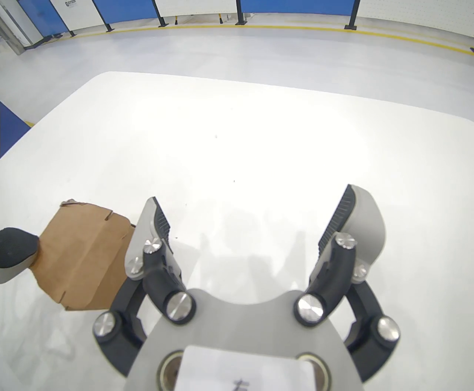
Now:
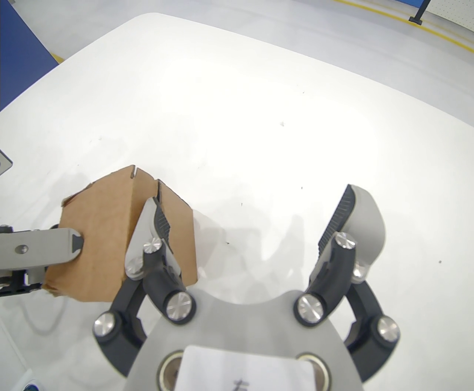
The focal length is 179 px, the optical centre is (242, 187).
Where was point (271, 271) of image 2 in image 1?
[214, 253]
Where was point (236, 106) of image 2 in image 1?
[179, 131]
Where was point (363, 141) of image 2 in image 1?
[281, 136]
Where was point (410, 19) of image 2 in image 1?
[345, 27]
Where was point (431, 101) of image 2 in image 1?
[379, 92]
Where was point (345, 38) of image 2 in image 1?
[291, 58]
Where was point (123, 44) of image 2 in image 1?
[85, 102]
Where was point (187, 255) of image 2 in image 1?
hidden
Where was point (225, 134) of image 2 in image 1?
[171, 155]
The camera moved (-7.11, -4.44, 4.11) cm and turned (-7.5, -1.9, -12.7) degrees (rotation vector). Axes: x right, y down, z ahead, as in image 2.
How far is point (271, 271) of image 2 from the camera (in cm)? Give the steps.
Match in image 1: (214, 253)
Lens distortion: small
Without the rotation = (214, 253) rotated by (7.5, 1.9, 12.7) degrees = (210, 221)
Parallax in x = 210 - 271 = -61 px
Pixels from centre = 210 - 242 = -32 px
Depth = (focal length · move right - pixels from centre · move ahead) / parallax = (179 · (-7.11) - (-32) · 4.11) / (-61) = (-1272.69 - (-131.52)) / (-61) = -1141.17 / (-61) = 18.7 cm
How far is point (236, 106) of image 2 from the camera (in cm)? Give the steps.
Match in image 1: (179, 131)
Lens distortion: small
Without the rotation = (179, 131) rotated by (7.5, 1.9, 12.7) degrees = (199, 92)
Parallax in x = 199 - 236 = -37 px
Pixels from centre = 199 - 242 = -43 px
Depth = (focal length · move right - pixels from centre · move ahead) / parallax = (179 · (-7.11) - (-43) · 4.11) / (-37) = (-1272.69 - (-176.73)) / (-37) = -1095.96 / (-37) = 29.6 cm
